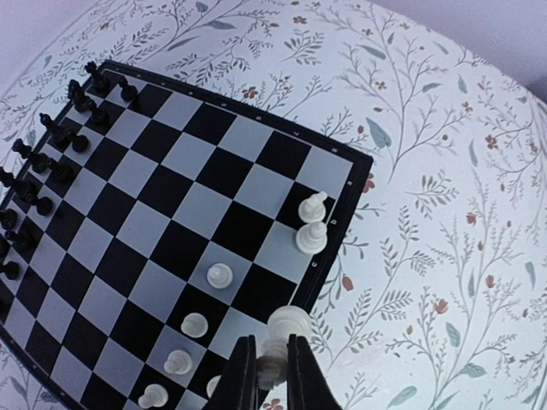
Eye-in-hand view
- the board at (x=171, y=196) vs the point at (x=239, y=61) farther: The point at (x=239, y=61)
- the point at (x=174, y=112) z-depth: 22.2 cm
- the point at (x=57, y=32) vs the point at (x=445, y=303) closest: The point at (x=445, y=303)
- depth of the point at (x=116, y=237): 18.6 cm
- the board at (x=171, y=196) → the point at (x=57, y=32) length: 36.6 cm
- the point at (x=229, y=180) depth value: 20.1 cm
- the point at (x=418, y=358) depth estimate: 17.4 cm
